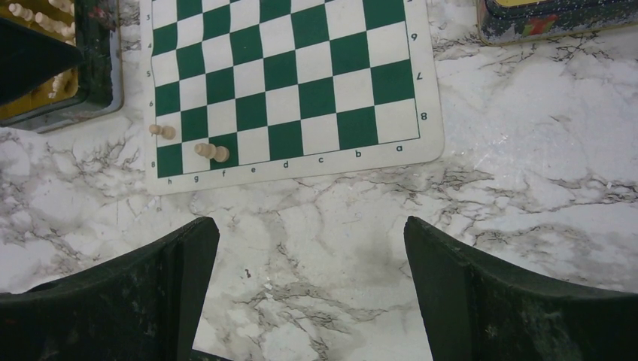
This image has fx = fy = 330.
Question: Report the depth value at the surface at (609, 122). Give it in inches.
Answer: roughly 9.7 in

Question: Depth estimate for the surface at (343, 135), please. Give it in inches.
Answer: roughly 12.3 in

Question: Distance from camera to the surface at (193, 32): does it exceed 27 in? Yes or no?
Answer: no

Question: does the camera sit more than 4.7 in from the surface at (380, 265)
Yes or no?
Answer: yes

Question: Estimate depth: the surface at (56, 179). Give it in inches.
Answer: roughly 17.4 in

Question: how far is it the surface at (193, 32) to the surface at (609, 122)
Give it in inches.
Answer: roughly 16.2 in

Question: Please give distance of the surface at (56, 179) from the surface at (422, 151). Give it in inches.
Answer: roughly 18.8 in

